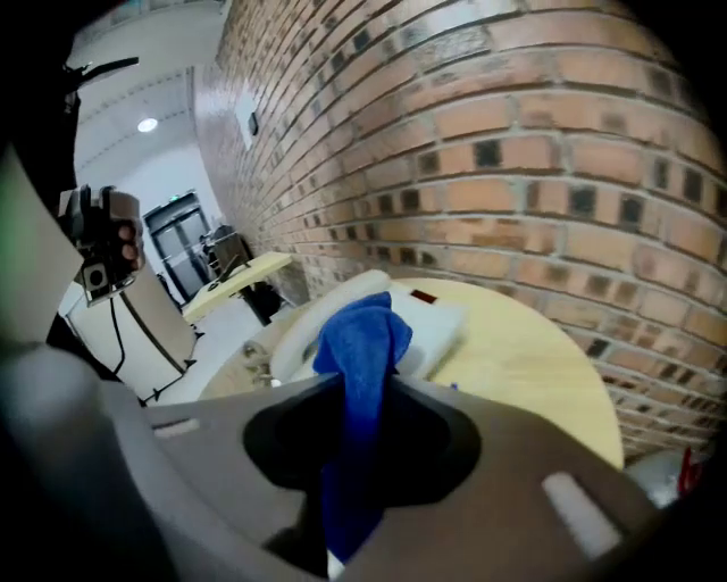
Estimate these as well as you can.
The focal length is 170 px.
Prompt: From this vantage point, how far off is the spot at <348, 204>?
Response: Approximately 46.2 centimetres

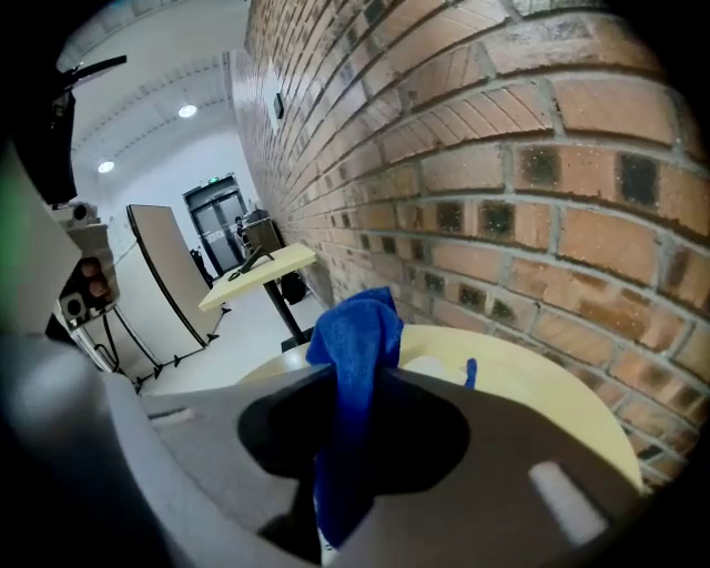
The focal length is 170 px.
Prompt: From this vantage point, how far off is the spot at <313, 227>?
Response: Approximately 83.4 centimetres

